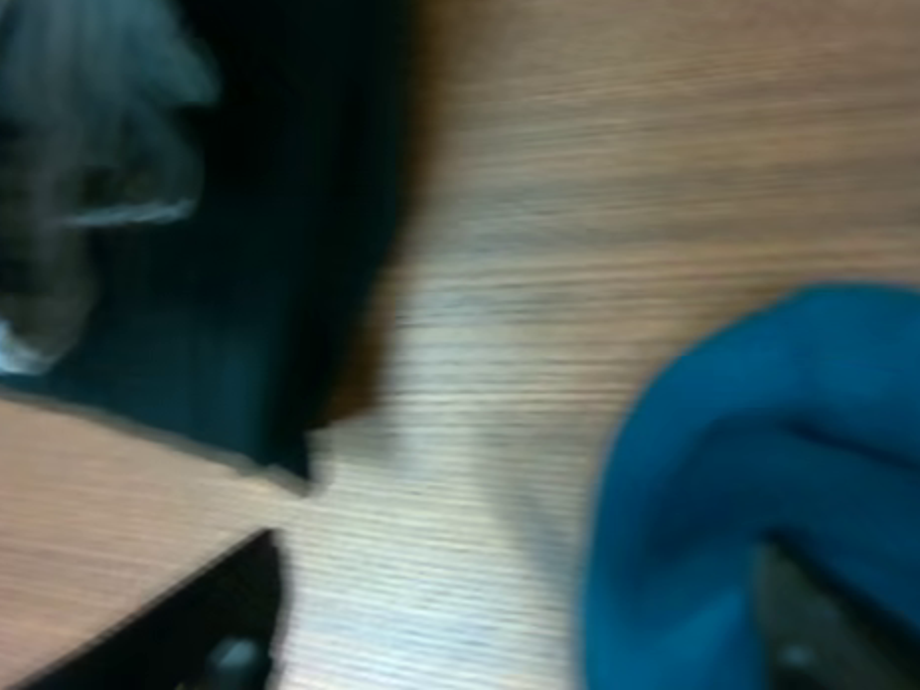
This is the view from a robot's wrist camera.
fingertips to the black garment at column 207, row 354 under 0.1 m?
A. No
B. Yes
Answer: B
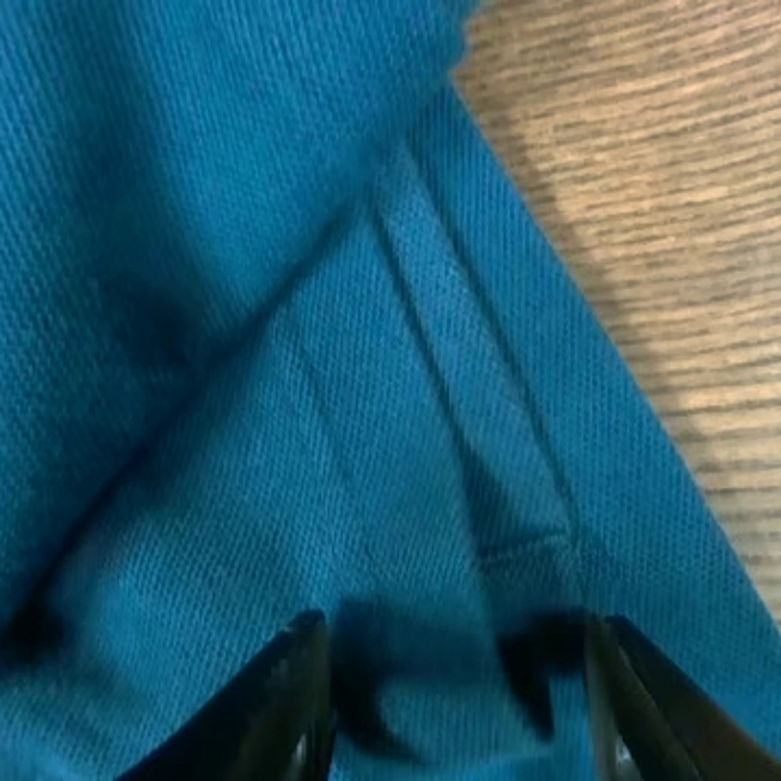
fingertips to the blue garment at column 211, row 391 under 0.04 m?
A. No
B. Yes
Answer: A
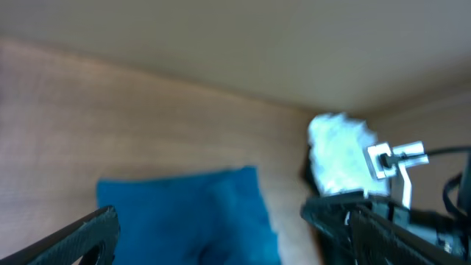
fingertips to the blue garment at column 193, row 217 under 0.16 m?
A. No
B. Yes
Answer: A
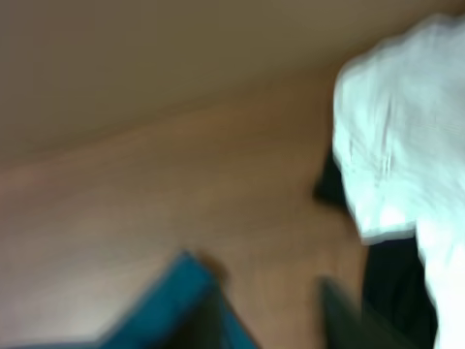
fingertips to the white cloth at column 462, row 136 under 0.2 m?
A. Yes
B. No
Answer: B
